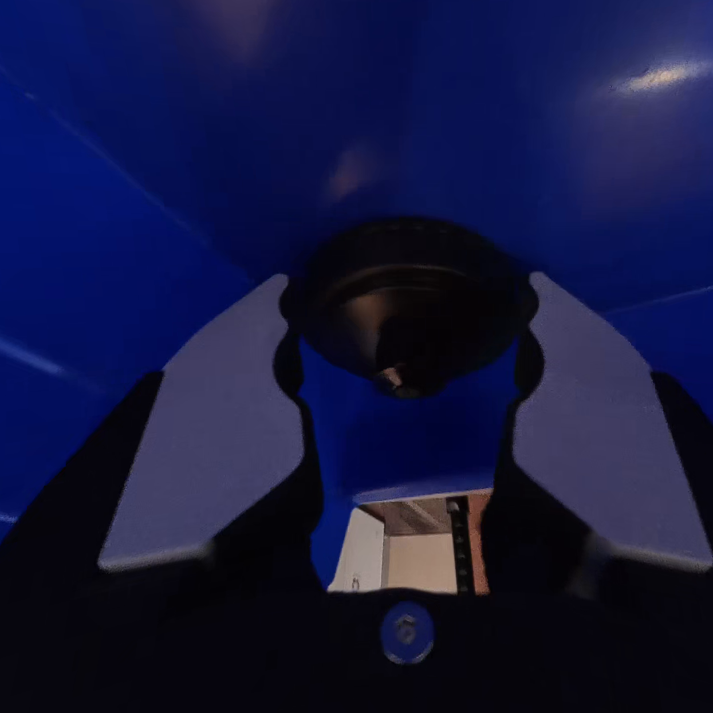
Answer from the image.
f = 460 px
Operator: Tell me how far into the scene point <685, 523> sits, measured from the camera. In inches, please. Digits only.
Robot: 2.4
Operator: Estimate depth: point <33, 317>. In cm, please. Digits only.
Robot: 10.0
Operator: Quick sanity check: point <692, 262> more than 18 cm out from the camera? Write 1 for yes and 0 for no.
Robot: 0
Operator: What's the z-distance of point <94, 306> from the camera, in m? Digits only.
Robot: 0.110
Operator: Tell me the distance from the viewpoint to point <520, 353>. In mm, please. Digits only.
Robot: 101
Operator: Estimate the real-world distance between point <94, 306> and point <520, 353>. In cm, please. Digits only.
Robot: 9.5
